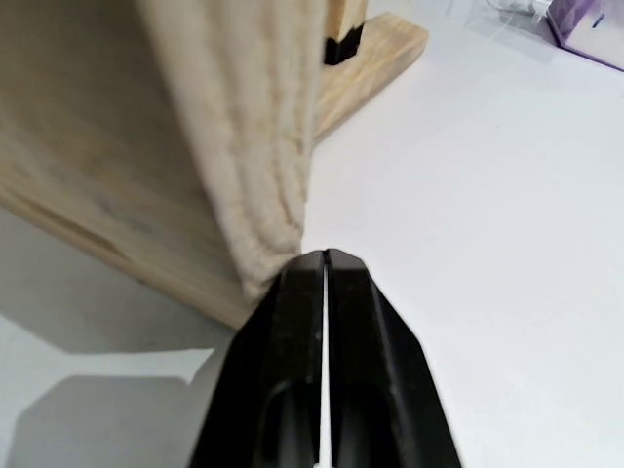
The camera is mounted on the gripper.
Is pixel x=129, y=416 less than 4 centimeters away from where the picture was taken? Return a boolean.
False
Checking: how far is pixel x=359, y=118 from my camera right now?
0.179 meters
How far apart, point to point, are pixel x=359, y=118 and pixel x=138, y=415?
0.175 meters
